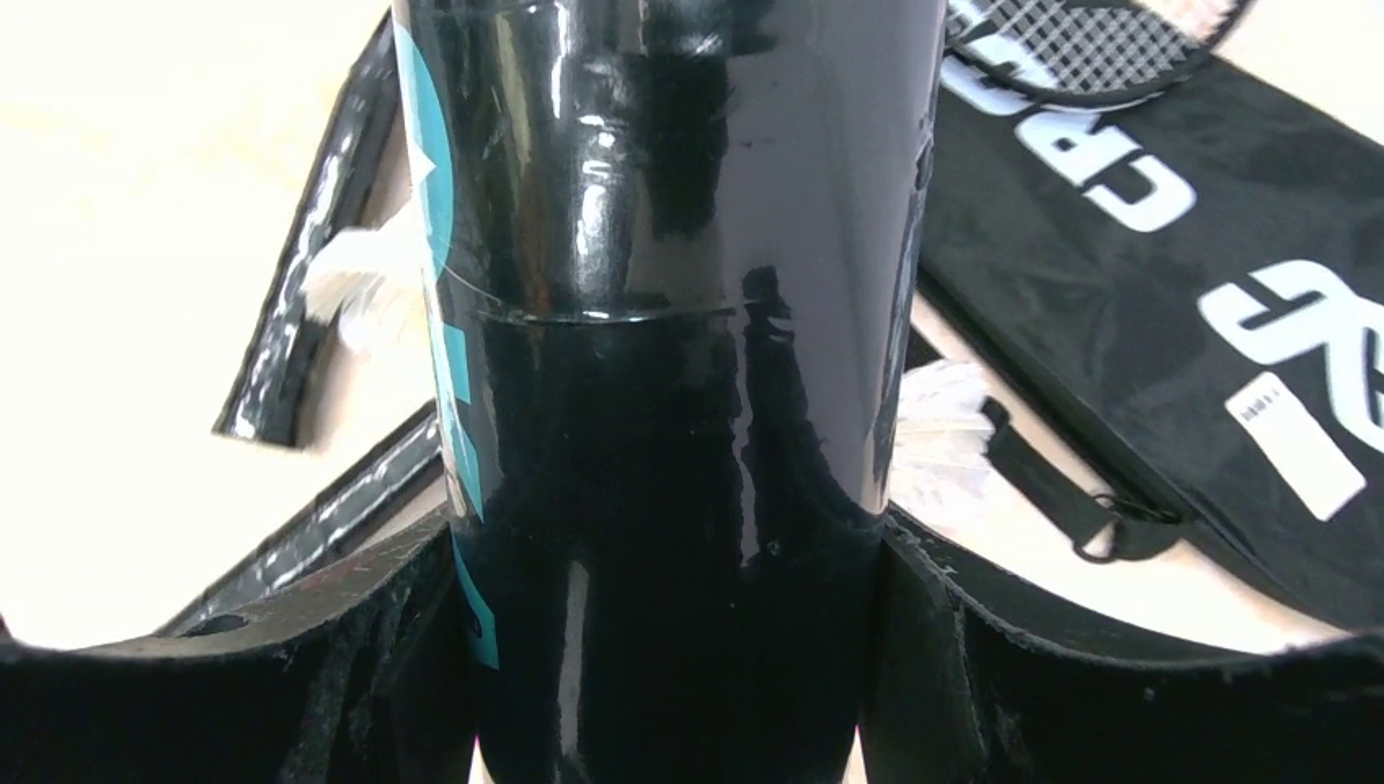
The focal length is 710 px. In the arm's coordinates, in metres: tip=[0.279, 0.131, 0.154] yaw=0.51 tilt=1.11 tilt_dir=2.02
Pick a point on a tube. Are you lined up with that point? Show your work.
Tube: at (669, 147)
Spot straight below the gripper: (674, 494)
Offset right in the picture ≈ -0.012 m
Offset up in the picture ≈ 0.022 m
Picture right, in the arm's axes = (cos(yaw), sin(yaw)) = (cos(0.51), sin(0.51)) = (0.873, 0.488)
Picture up, in the arm's axes = (-sin(yaw), cos(yaw)) = (-0.488, 0.873)
Move = offset right × picture right + offset up × picture up = -0.012 × (0.873, 0.488) + 0.022 × (-0.488, 0.873) = (-0.021, 0.013) m
New position = tip + move = (0.279, 0.131) + (-0.021, 0.013) = (0.258, 0.144) m
Distance to move = √((-0.021)² + 0.013²) = 0.025 m
Lined up (within 0.02 m)? 0.025 ≥ 0.02, so no
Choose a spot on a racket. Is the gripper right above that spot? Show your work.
Racket: at (1082, 53)
Spot straight below the gripper: (674, 494)
Offset right in the picture ≈ 0.207 m
Offset up in the picture ≈ 0.222 m
Picture right, in the arm's axes = (cos(yaw), sin(yaw)) = (cos(0.51), sin(0.51)) = (0.873, 0.488)
Picture up, in the arm's axes = (-sin(yaw), cos(yaw)) = (-0.488, 0.873)
Move = offset right × picture right + offset up × picture up = 0.207 × (0.873, 0.488) + 0.222 × (-0.488, 0.873) = (0.072, 0.295) m
New position = tip + move = (0.279, 0.131) + (0.072, 0.295) = (0.351, 0.426) m
Distance to move = √(0.072² + 0.295²) = 0.304 m
Lined up (within 0.02 m)? 0.304 ≥ 0.02, so no
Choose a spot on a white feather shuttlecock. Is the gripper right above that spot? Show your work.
White feather shuttlecock: at (377, 314)
Spot straight below the gripper: (674, 494)
Offset right in the picture ≈ -0.105 m
Offset up in the picture ≈ 0.084 m
Picture right, in the arm's axes = (cos(yaw), sin(yaw)) = (cos(0.51), sin(0.51)) = (0.873, 0.488)
Picture up, in the arm's axes = (-sin(yaw), cos(yaw)) = (-0.488, 0.873)
Move = offset right × picture right + offset up × picture up = -0.105 × (0.873, 0.488) + 0.084 × (-0.488, 0.873) = (-0.133, 0.022) m
New position = tip + move = (0.279, 0.131) + (-0.133, 0.022) = (0.146, 0.153) m
Distance to move = √((-0.133)² + 0.022²) = 0.135 m
Lined up (within 0.02 m)? 0.135 ≥ 0.02, so no
